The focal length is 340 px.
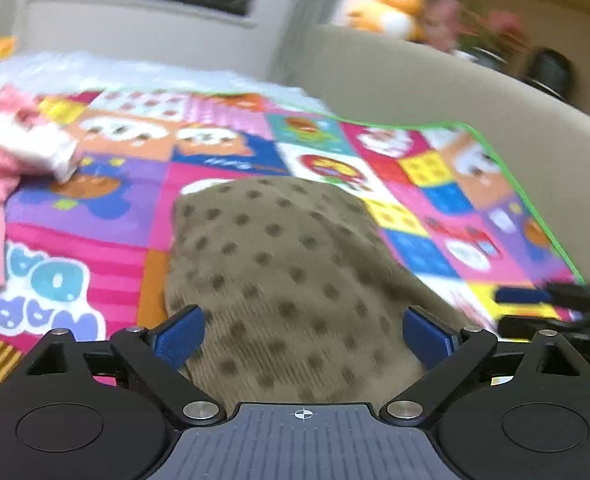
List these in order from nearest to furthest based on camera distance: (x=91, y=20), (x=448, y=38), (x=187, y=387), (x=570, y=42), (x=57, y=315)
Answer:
(x=187, y=387)
(x=57, y=315)
(x=570, y=42)
(x=448, y=38)
(x=91, y=20)

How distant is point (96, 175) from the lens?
0.352m

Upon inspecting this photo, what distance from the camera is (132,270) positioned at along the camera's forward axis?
0.255 meters

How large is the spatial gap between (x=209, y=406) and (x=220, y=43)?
224.9cm

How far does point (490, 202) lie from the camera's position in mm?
617

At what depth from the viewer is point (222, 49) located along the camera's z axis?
190.2 centimetres

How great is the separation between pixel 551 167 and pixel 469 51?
58.9 centimetres

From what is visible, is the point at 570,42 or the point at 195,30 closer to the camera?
the point at 570,42

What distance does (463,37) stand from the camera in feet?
3.057

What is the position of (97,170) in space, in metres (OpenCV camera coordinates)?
(-0.238, -0.081, 0.362)

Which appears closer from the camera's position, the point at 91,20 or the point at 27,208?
the point at 27,208

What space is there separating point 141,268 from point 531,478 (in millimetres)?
275

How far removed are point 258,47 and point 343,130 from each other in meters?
1.545

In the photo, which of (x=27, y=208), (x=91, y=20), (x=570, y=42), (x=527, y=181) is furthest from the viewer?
(x=91, y=20)

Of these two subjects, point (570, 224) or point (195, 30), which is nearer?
point (570, 224)

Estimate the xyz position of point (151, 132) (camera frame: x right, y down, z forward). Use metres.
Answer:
(-0.237, -0.174, 0.516)

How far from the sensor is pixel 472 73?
0.692 meters

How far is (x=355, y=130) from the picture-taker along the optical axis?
0.819 m

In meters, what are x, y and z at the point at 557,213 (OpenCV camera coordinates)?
(0.510, -0.045, 0.529)

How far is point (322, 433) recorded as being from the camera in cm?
5.5

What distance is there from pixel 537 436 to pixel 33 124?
508 millimetres

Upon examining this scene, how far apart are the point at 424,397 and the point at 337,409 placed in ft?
0.061

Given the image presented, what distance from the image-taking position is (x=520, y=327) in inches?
8.29
